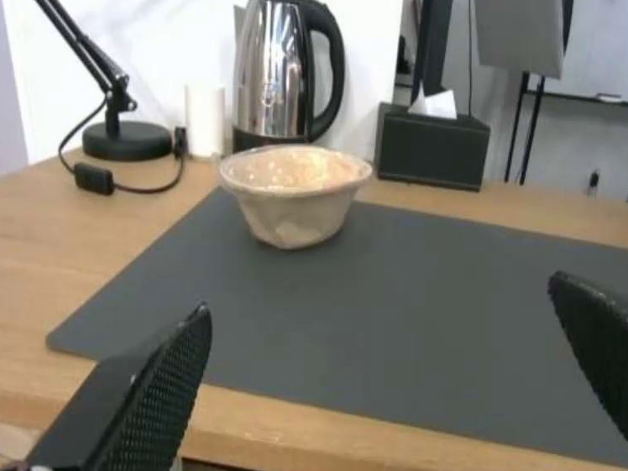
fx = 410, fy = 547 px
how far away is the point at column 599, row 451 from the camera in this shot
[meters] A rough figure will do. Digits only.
0.27
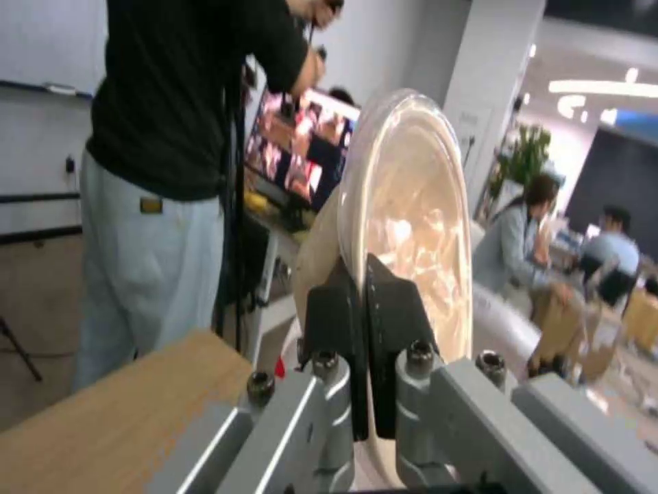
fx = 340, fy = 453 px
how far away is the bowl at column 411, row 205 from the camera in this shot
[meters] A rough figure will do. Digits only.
0.21
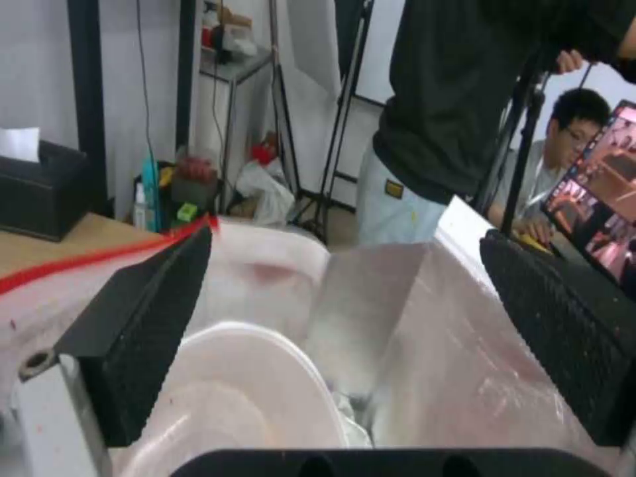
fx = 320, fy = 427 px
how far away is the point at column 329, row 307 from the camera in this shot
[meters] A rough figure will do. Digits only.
0.34
